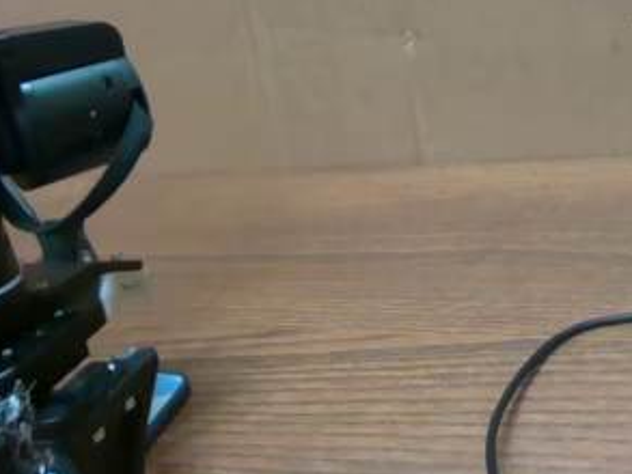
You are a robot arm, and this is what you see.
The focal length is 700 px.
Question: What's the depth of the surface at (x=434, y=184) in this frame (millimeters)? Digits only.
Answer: 602

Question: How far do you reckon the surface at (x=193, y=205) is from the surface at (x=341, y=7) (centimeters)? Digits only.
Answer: 23.0

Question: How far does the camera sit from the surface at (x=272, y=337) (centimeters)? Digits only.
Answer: 45.5

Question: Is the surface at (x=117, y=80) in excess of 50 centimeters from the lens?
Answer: no

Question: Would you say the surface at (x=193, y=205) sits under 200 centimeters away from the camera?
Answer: yes

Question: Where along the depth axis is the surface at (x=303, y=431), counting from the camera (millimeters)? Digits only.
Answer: 375

